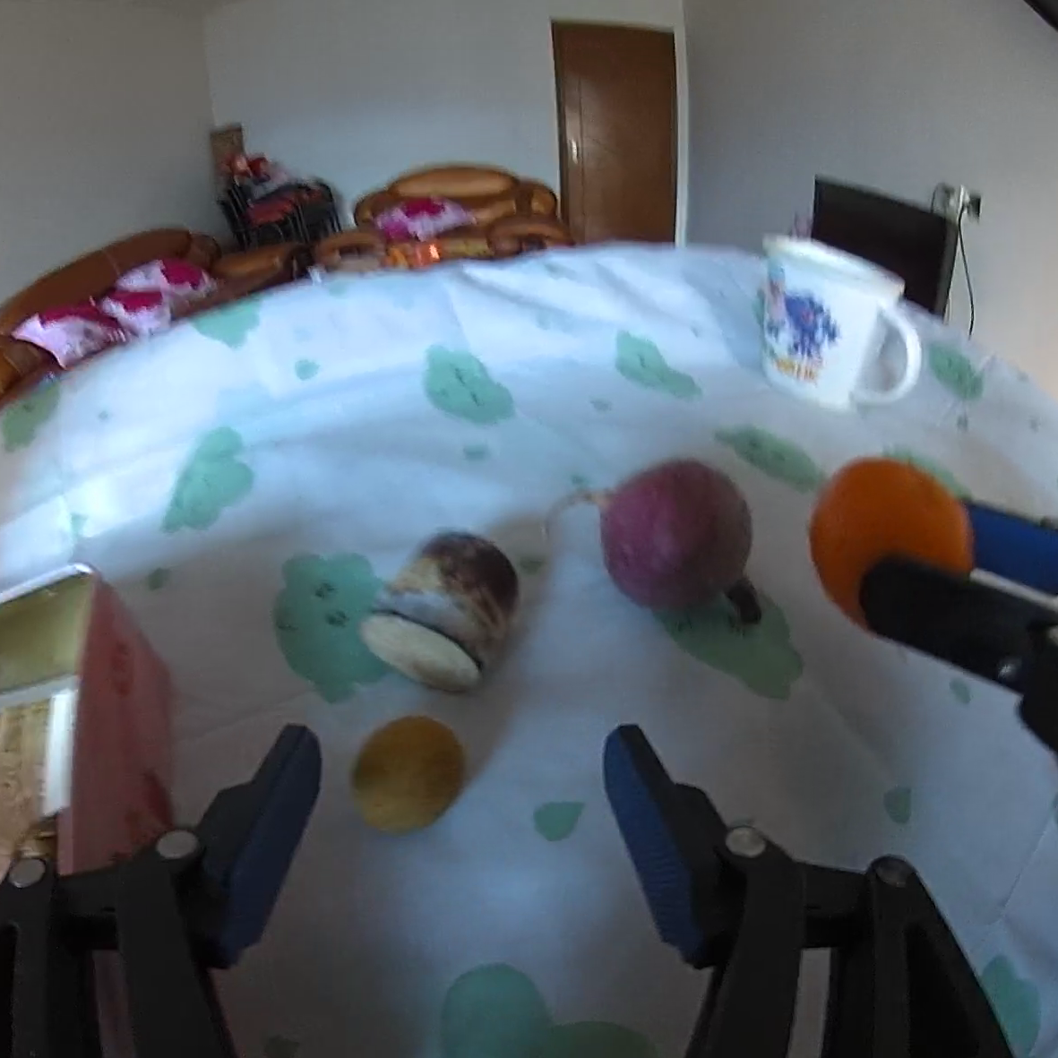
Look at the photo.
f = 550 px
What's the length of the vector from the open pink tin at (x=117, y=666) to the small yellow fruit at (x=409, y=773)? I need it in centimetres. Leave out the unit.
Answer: 8.8
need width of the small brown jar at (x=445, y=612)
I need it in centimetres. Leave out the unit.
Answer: 3.5
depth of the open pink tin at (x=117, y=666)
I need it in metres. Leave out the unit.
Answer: 0.131
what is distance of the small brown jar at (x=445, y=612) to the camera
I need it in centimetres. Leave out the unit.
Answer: 13.6
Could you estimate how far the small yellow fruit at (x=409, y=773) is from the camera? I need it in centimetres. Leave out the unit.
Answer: 12.0
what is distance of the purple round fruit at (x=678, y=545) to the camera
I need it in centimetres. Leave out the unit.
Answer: 14.6
